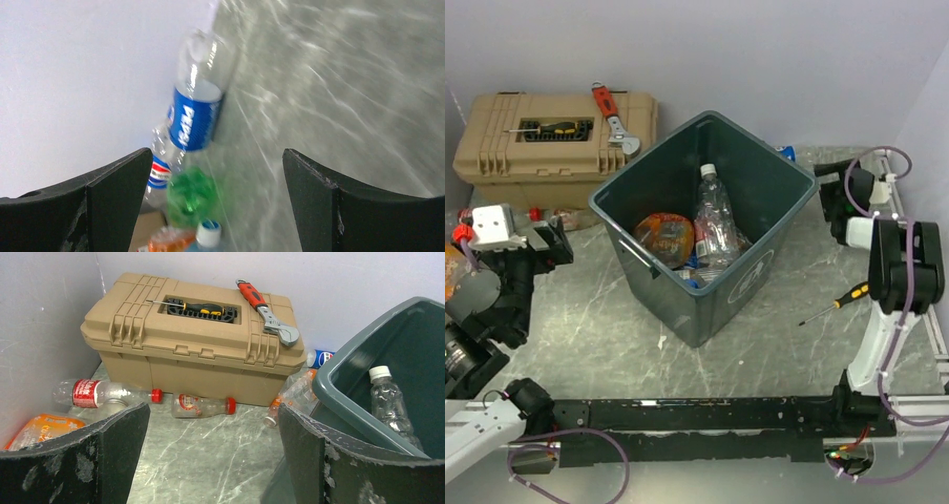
Estimate depth: the blue-labelled bottle at (197,113). In inches, please. Roughly is fine.
Answer:
10 inches
Please estimate the fingertips' distance from the blurred green bottle at (191,194). In inches, please. Roughly is fine.
Answer:
6 inches
Camera view: the blue-labelled bottle at (197,113) left or right of the gripper?
Answer:
left
